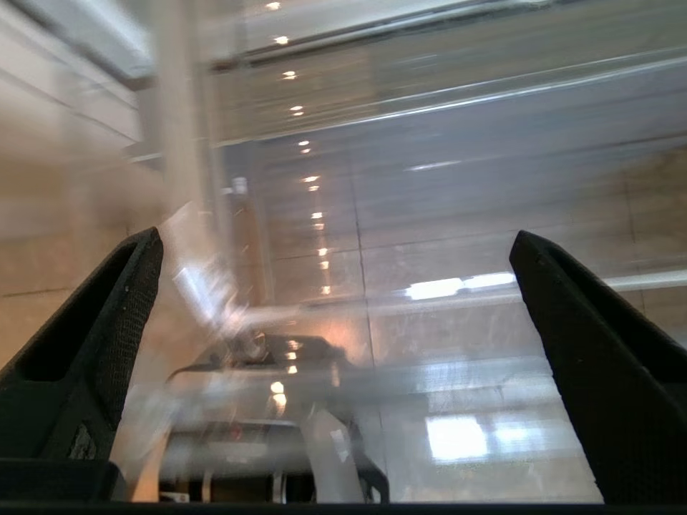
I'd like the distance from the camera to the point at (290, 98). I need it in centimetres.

35.7

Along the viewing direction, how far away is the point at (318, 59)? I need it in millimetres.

356

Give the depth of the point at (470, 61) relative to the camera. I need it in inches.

13.6

